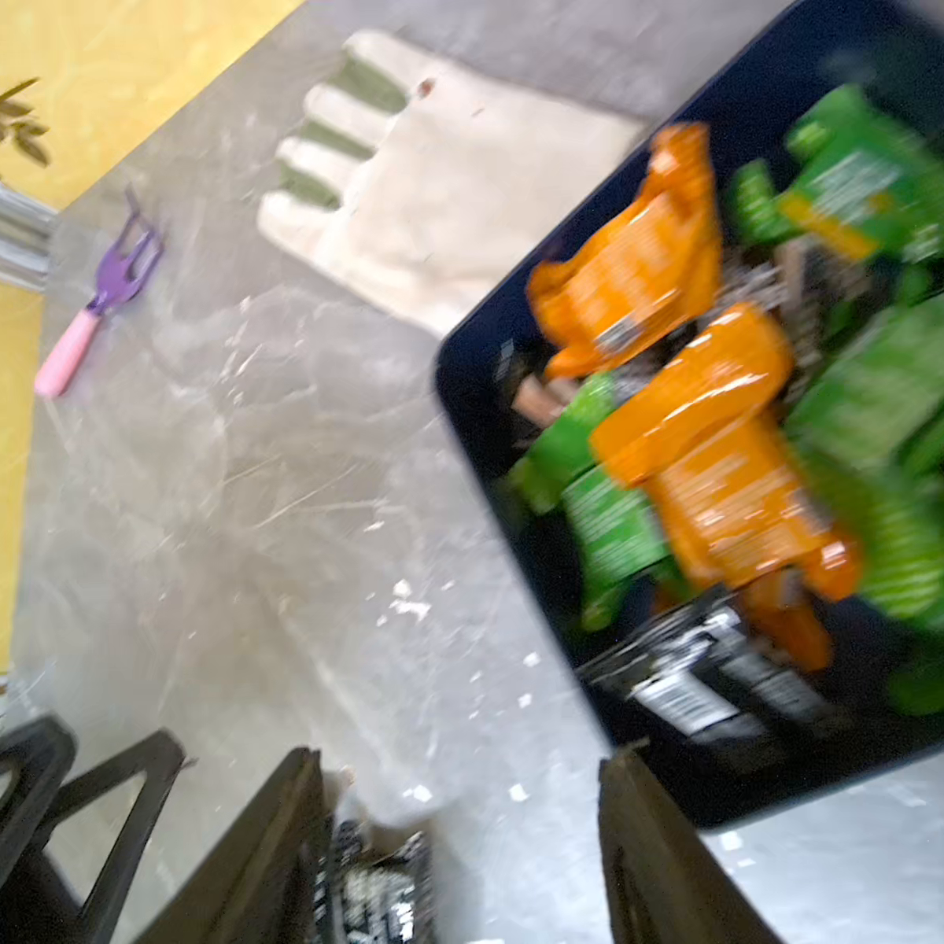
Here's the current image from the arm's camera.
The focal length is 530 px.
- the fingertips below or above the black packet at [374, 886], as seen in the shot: Above.
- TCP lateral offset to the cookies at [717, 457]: 85 mm to the right.
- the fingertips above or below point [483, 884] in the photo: Above.
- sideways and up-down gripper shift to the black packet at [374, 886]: 36 mm to the left, 191 mm down.
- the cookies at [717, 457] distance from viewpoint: 171 mm.
